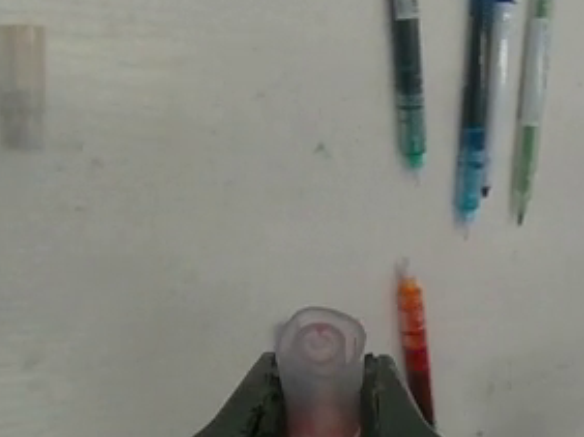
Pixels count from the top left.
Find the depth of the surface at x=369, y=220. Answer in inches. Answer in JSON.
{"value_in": 12.2}
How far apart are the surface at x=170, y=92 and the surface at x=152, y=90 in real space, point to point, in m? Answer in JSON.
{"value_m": 0.006}
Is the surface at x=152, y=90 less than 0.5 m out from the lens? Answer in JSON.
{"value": true}
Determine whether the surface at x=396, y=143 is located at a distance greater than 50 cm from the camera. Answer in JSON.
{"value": false}
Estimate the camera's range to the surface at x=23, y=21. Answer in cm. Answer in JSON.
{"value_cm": 22.1}
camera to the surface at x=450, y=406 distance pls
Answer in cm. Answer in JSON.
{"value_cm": 35.7}
